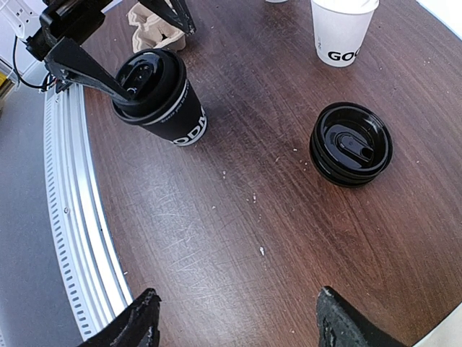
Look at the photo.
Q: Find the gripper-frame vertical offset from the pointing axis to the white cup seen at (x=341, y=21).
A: 15.4 cm up
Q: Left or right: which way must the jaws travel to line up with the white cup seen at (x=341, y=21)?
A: Right
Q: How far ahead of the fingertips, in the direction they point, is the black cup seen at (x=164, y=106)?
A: 15.8 cm
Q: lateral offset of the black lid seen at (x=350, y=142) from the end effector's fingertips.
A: 12.3 cm to the right
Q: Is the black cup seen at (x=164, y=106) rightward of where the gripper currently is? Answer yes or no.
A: No
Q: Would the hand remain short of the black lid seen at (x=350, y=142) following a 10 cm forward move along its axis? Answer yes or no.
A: Yes
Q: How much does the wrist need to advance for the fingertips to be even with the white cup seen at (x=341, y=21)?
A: 21.4 cm
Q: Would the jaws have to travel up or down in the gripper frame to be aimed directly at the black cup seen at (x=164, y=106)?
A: Up
